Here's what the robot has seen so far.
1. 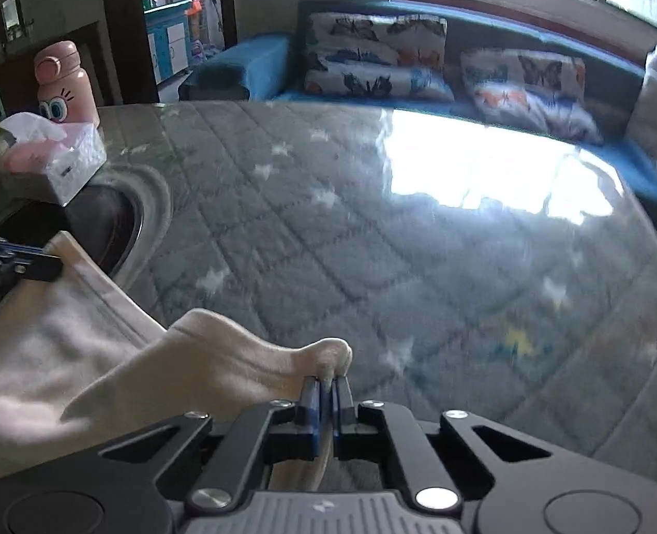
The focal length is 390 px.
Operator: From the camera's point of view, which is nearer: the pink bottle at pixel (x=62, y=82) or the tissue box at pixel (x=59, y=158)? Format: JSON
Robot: {"value": "tissue box"}
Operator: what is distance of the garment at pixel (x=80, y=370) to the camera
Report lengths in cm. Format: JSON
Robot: {"value_cm": 17.3}
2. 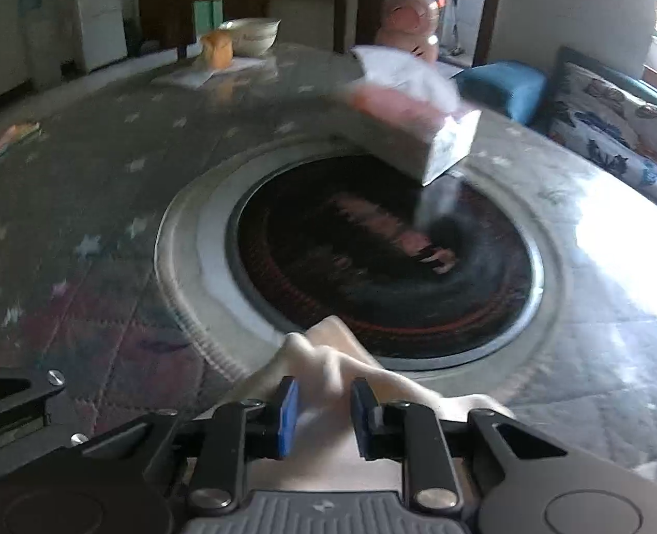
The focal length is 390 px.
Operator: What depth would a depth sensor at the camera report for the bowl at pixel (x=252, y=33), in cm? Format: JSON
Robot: {"value_cm": 60.8}
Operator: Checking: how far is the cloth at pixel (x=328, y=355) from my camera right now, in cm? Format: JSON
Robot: {"value_cm": 16.1}
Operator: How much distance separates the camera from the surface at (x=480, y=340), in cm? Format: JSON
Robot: {"value_cm": 21.7}
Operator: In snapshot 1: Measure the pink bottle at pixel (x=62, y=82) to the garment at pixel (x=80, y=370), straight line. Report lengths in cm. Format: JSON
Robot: {"value_cm": 44.2}
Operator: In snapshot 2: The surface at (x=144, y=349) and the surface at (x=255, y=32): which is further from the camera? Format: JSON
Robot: {"value": "surface at (x=255, y=32)"}
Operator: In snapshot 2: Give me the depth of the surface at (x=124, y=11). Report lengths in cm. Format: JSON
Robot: {"value_cm": 295.2}
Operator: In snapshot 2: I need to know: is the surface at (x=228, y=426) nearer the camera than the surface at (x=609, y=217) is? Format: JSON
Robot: {"value": true}
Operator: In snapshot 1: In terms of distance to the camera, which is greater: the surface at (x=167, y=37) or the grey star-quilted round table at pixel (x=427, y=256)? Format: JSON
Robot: {"value": "surface at (x=167, y=37)"}
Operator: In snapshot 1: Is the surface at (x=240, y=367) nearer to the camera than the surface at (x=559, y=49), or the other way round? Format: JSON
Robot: {"value": "surface at (x=240, y=367)"}
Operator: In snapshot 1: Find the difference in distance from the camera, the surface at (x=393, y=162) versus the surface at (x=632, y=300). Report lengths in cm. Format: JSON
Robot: {"value_cm": 12.9}
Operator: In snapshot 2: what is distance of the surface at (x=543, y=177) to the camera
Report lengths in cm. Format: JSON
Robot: {"value_cm": 36.9}
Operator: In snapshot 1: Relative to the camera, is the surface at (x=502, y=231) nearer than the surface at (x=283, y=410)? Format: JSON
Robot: {"value": false}
